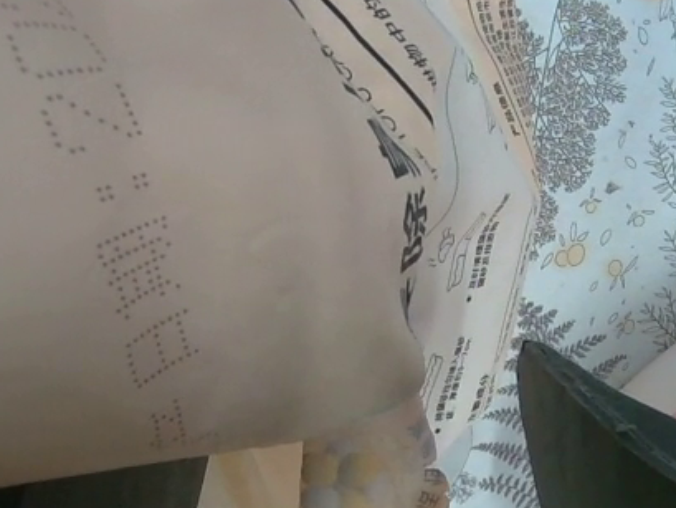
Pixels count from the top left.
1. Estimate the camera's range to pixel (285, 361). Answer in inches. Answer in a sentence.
From the viewpoint of this photo, pixel (285, 361) is 2.9in away.
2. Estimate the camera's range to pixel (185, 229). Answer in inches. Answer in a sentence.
From the viewpoint of this photo, pixel (185, 229) is 2.8in away.
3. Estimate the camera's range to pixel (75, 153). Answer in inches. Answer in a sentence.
From the viewpoint of this photo, pixel (75, 153) is 2.5in away.
